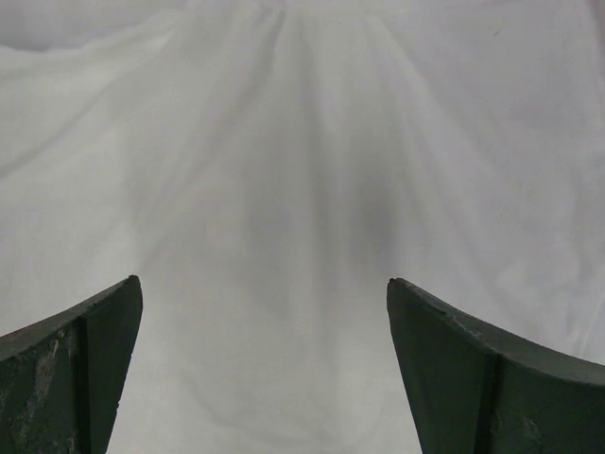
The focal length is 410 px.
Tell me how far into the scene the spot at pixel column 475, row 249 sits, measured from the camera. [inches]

~8.5 in

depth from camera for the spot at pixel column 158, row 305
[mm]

~251 mm

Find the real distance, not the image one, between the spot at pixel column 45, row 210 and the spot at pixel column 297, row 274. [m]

~0.177 m

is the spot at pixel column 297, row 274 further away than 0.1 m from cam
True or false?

true

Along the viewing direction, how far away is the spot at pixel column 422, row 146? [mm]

~219 mm

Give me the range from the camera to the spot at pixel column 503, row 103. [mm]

~211 mm

